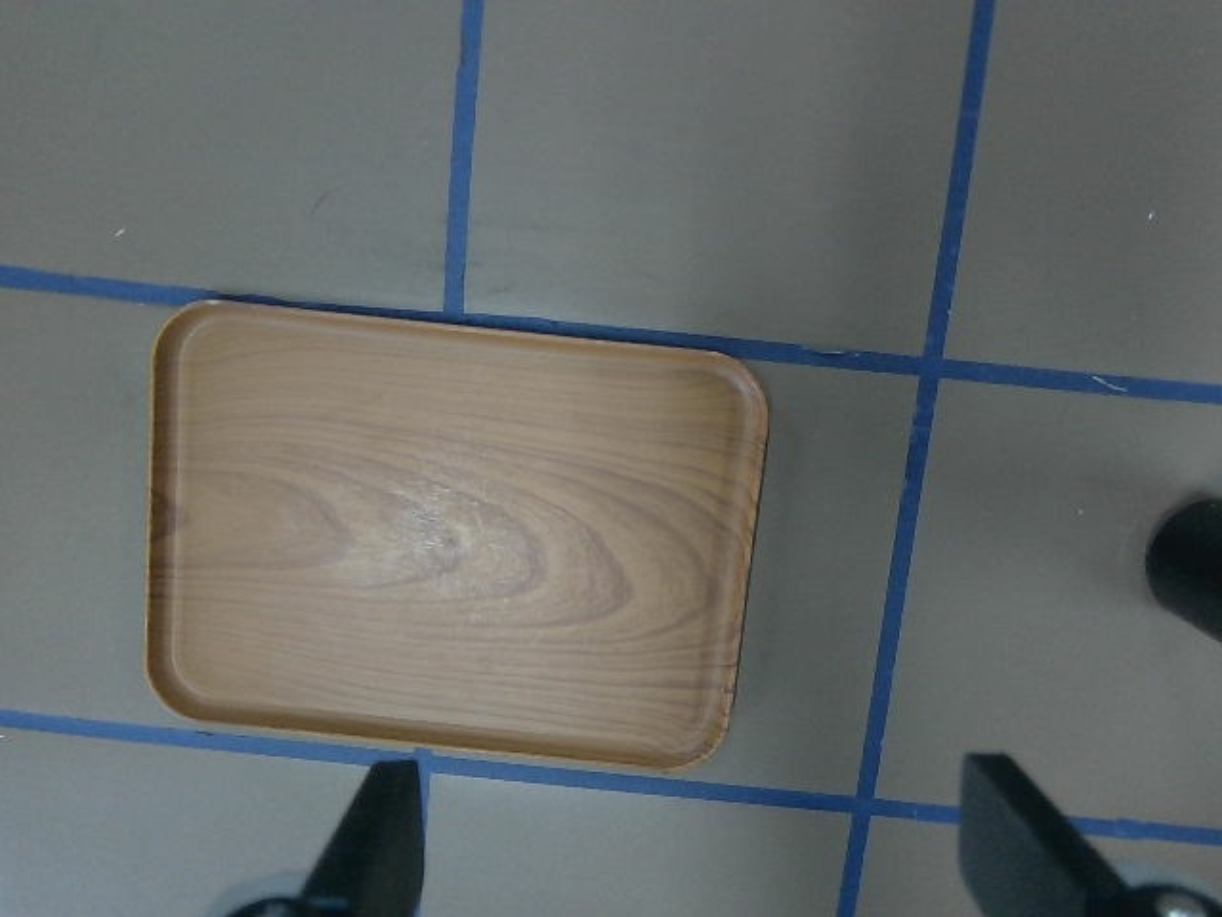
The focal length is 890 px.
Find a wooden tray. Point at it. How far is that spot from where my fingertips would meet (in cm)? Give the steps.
Where the fingertips would meet: pixel (685, 779), depth ≈ 16.0 cm
Wooden tray: pixel (430, 533), depth ≈ 46.6 cm
Forward = object depth - fingertip depth = 46.6 - 16.0 = 30.6 cm
Right of the fingertips ≈ -11.0 cm
Down from the fingertips ≈ -2.0 cm
Total distance = √(forward² + right² + down²) = √(30.6² + (-11.0)² + (-2.0)²) = 32.6 cm
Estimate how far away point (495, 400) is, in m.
0.455
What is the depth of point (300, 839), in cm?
49.6
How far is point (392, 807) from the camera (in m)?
0.132
